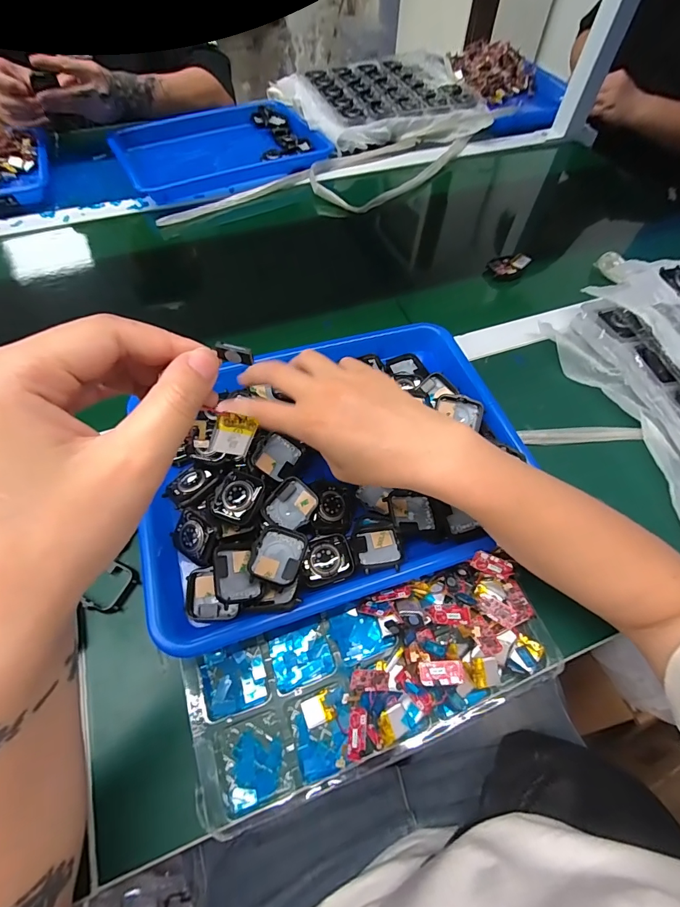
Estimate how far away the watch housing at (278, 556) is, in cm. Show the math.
Edge pixels: (284, 529), (271, 584)
Physical size ≈ 4.1 cm
Size in pixels = √((284 − 271)² + (584 − 529)²) = 57 px
Focal length ≈ 400 px
Distance = focal length × physical size ÷ size in pixels = 400 × 4.1 ÷ 57 = 28.8 cm
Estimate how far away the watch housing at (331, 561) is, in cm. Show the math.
Edge pixels: (302, 564), (354, 564)
Physical size ≈ 3.9 cm
Size in pixels = 354 − 302 = 52 px
Distance = focal length × physical size ÷ size in pixels = 400 × 3.9 ÷ 52 = 30.0 cm
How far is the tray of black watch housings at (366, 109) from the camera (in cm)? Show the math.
Edge pixels: (268, 89), (492, 122)
Physical size ≈ 41.9 cm
Size in pixels = √((492 − 268)² + (122 − 89)²) = 226 px
Distance = focal length × physical size ÷ size in pixels = 400 × 41.9 ÷ 226 = 74.2 cm
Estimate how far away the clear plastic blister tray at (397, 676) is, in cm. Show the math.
Edge pixels: (194, 758), (532, 606)
Physical size ≈ 26.0 cm
Size in pixels = √((532 − 194)² + (758 − 606)²) = 371 px
Distance = focal length × physical size ÷ size in pixels = 400 × 26.0 ÷ 371 = 28.0 cm
